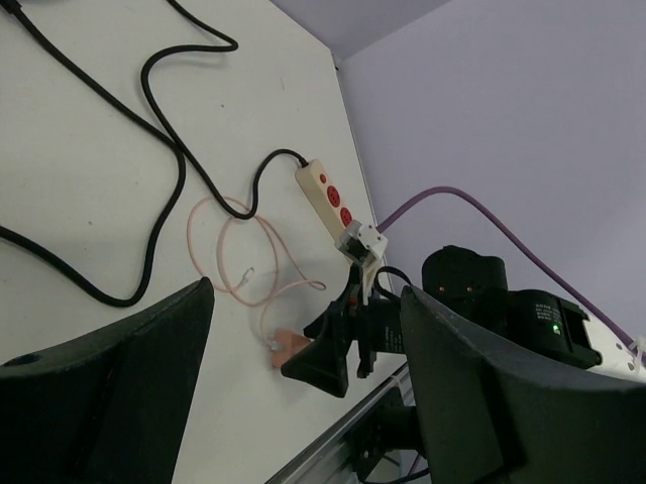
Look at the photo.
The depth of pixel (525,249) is 766 mm.
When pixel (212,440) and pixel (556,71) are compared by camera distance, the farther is pixel (556,71).
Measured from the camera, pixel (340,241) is 393 mm away.
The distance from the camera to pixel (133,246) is 350 mm.
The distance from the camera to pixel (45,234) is 292 mm.
